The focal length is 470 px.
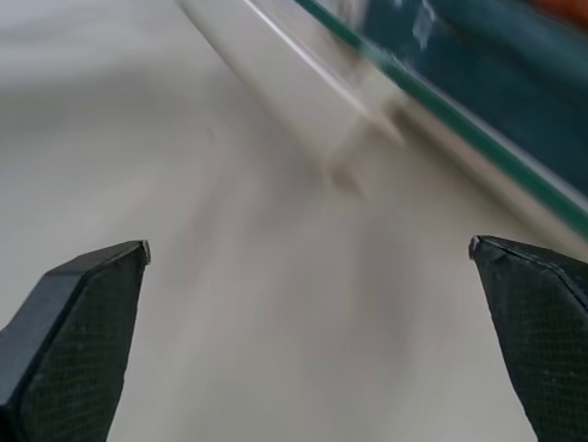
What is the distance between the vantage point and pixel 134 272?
9.5 centimetres

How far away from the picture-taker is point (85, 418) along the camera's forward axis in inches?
2.73

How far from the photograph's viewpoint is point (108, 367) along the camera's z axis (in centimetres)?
7.8

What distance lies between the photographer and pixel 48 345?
61 mm

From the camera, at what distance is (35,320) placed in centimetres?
6.4

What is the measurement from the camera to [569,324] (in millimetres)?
69

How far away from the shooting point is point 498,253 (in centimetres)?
9.3

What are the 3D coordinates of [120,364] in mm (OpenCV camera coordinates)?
(-31, 26, 84)

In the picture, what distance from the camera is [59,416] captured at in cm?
6.3

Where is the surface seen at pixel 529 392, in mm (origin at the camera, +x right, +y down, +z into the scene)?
(40, 29, 80)

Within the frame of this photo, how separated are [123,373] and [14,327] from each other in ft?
0.087

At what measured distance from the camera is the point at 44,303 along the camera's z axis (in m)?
0.067

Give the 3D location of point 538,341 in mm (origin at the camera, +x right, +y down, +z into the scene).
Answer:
(40, 20, 77)
